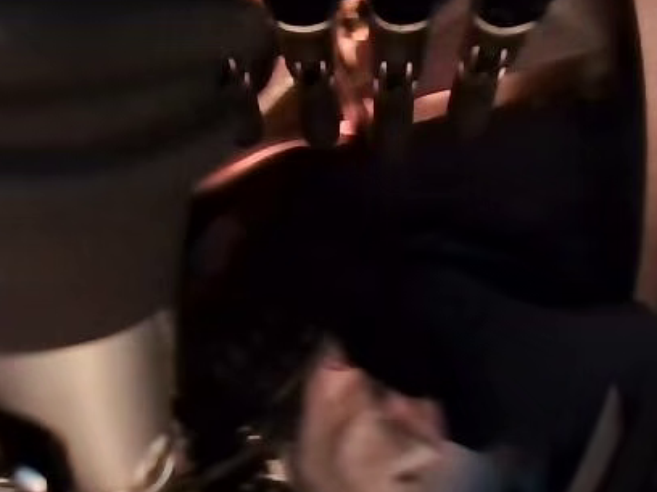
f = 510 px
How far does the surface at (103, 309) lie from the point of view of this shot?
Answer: 9.0 cm.
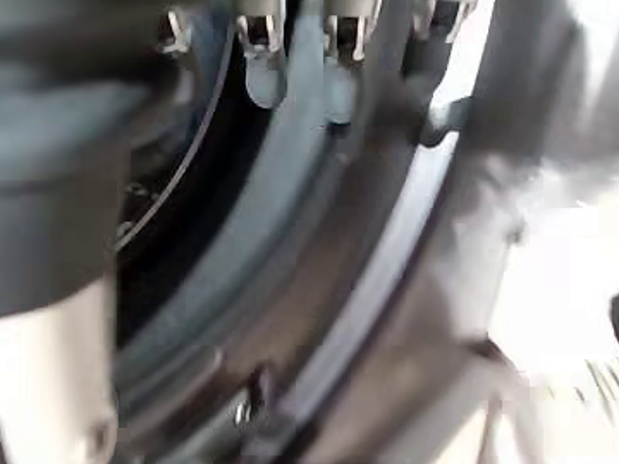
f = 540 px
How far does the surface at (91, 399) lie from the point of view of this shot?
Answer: 7.9 cm.
